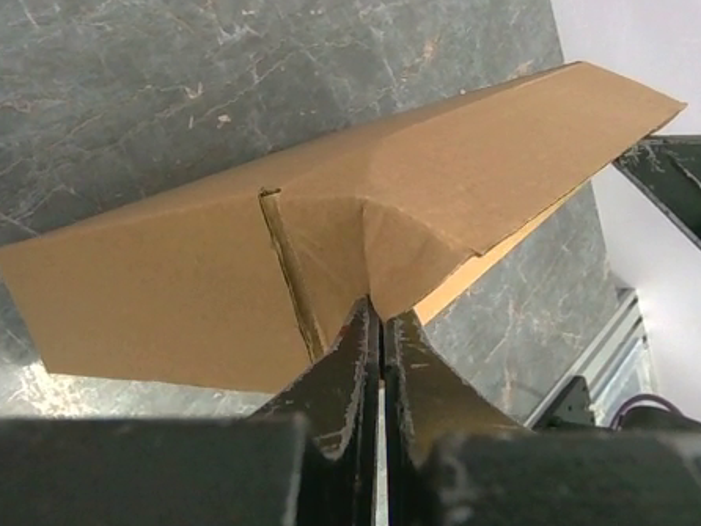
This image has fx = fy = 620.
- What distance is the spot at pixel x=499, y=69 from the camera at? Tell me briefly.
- About 60.9 cm from the camera.
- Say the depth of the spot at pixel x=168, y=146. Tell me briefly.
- Maybe 35.5 cm.
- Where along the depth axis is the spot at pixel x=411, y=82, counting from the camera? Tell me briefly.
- Maybe 50.8 cm.
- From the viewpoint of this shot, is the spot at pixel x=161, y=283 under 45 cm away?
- yes
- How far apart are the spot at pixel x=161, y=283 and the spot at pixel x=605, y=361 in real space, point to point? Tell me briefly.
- ~66.6 cm
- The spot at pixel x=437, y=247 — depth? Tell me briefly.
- Roughly 13.2 cm from the viewpoint.
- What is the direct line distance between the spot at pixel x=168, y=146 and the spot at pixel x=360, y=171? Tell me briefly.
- Somewhere around 23.0 cm.
